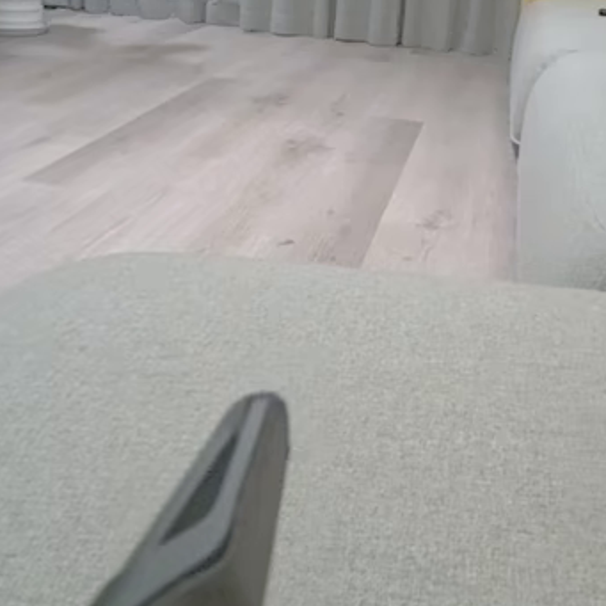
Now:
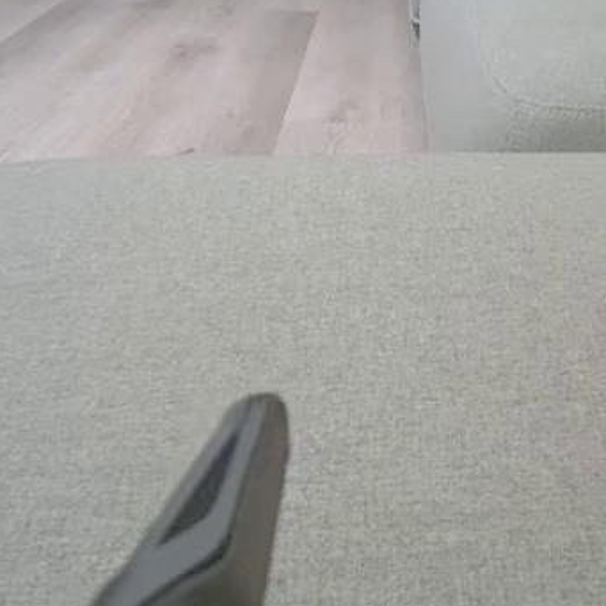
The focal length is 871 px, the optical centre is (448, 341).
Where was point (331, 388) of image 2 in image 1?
[434, 509]
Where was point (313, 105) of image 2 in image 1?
[410, 211]
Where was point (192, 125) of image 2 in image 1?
[294, 217]
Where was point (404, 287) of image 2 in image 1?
[506, 418]
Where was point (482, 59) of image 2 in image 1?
[583, 194]
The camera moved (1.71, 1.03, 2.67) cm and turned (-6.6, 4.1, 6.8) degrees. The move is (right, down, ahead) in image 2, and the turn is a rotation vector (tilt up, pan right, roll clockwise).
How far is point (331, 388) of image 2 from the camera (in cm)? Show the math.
In image 1: (434, 509)
Lens distortion: small
Corrected for the turn = (434, 509) rotated by (6.6, -4.1, -6.8) degrees = (386, 411)
Shift in x = 386 - 331 = 55 px
Pixels from centre = 386 - 448 = -62 px
Depth = (focal length * move right - pixels from centre * move ahead) / shift = (871 * 1.71 - (-62) * 2.67) / 55 = (1489.41 - (-165.54)) / 55 = 1654.95 / 55 = 30.1 cm
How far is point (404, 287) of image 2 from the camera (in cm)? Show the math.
In image 1: (506, 418)
Lens distortion: small
Corrected for the turn = (506, 418) rotated by (6.6, -4.1, -6.8) degrees = (446, 314)
Shift in x = 446 - 404 = 42 px
Pixels from centre = 446 - 448 = -2 px
Depth = (focal length * move right - pixels from centre * move ahead) / shift = (871 * 1.71 - (-2) * 2.67) / 42 = (1489.41 - (-5.34)) / 42 = 1494.75 / 42 = 35.6 cm
